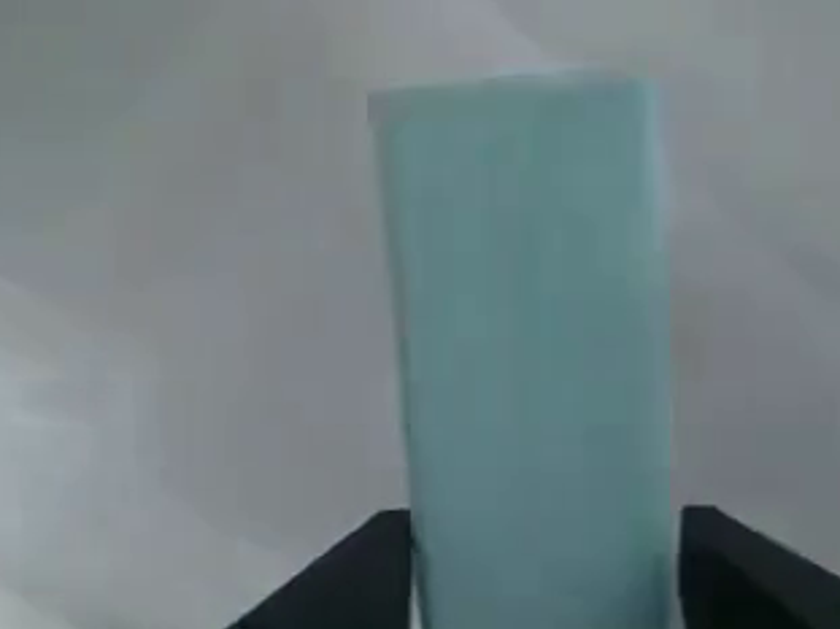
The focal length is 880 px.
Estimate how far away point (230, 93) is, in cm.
14.4
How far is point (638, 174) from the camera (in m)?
0.096
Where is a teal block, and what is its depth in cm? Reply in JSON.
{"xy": [522, 311], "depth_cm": 9.6}
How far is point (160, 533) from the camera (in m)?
0.150
